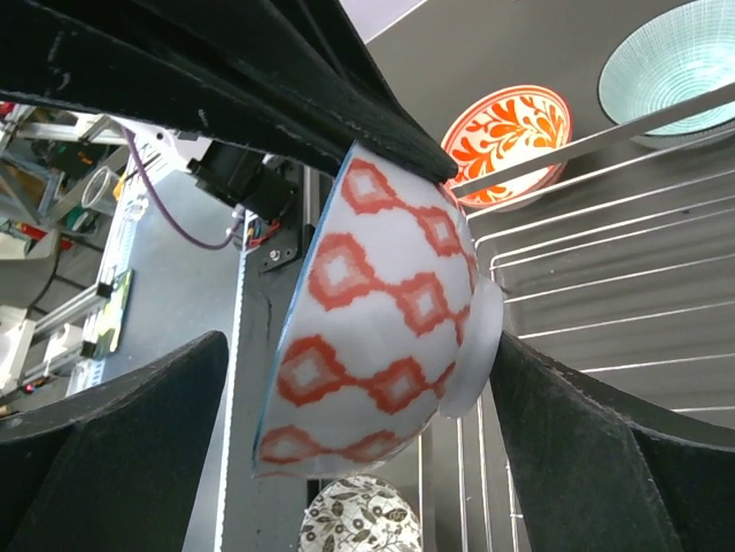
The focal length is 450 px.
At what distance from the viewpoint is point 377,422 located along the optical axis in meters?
0.110

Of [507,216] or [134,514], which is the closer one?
[134,514]

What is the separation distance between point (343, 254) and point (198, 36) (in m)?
0.057

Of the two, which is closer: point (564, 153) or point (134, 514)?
point (134, 514)

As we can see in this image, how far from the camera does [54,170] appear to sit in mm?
3152

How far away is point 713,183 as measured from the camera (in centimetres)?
31.5

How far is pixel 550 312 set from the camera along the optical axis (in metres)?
0.351

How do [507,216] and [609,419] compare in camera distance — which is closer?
[609,419]

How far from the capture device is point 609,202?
1.056 ft

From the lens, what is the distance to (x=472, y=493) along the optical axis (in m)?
0.336

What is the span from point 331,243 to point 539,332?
29.1 cm

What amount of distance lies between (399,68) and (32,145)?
3.447 meters

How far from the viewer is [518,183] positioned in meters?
0.393

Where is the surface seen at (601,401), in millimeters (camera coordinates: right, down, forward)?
(45, 24, 87)

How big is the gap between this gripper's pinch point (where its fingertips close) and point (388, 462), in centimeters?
27.5

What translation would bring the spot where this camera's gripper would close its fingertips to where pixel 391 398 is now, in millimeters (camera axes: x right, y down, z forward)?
(9, 8, -41)

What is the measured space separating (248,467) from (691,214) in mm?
463

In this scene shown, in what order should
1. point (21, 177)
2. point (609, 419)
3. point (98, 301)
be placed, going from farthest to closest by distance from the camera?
1. point (21, 177)
2. point (98, 301)
3. point (609, 419)

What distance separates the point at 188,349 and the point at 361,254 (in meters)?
0.059

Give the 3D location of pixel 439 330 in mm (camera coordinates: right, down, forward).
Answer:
(18, 12, 110)

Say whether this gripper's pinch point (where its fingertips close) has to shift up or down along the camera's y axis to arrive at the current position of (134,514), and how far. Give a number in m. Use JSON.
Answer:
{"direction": "down", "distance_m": 0.027}

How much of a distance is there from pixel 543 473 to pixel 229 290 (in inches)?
22.54

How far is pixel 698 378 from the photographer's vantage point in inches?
11.00

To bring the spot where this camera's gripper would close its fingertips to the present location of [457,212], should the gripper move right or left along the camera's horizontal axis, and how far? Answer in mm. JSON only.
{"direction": "right", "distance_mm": 29}

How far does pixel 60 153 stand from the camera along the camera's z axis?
296.1 cm

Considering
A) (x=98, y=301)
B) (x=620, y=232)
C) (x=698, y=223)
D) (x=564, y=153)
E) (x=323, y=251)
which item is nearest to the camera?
(x=323, y=251)

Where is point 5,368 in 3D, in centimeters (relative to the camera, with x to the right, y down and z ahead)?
(-73.0, 17.9, 89.6)
